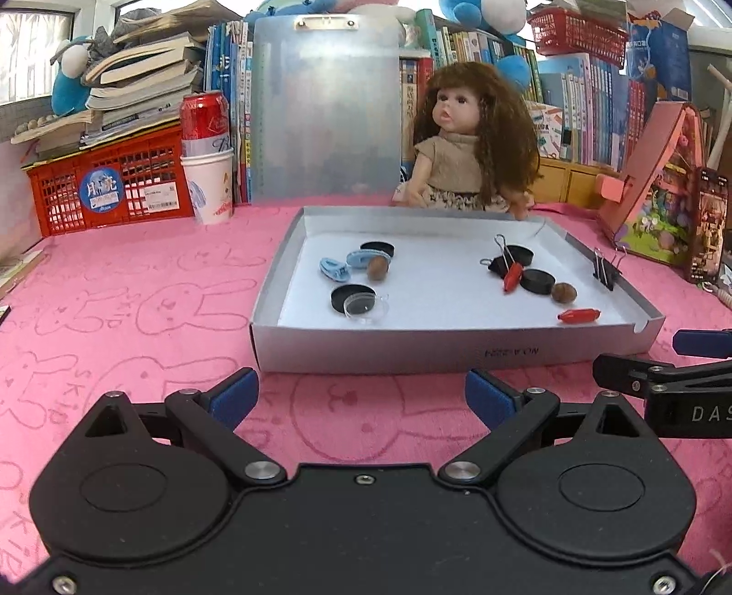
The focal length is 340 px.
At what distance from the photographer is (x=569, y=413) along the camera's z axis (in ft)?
0.26

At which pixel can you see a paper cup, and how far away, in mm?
(208, 187), 408 mm

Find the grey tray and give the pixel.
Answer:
(458, 348)

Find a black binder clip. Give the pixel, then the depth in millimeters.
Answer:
[499, 263], 304 millimeters

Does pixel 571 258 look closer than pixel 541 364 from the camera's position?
No

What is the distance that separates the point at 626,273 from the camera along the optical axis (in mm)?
334

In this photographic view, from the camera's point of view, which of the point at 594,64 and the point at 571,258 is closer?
the point at 571,258

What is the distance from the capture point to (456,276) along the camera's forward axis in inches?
11.99

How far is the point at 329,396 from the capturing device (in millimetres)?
182

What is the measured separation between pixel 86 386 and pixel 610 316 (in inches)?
16.41

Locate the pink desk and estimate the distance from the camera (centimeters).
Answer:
[137,293], 27.0 centimeters

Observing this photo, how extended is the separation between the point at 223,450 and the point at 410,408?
0.13 meters

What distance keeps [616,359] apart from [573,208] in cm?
48.9

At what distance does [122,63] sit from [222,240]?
1.147 feet

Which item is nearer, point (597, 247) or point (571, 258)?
point (571, 258)

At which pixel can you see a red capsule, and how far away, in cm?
[579, 316], 23.6 cm

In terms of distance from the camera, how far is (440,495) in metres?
0.05

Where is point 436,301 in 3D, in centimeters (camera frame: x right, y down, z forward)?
(5.7, 1.0, 26.9)

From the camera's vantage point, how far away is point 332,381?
192mm

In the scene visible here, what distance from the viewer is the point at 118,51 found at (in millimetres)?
369

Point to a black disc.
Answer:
[386, 248]

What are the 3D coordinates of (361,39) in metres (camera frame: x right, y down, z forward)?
(-0.005, -0.378, 0.419)

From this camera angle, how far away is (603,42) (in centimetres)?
41.8
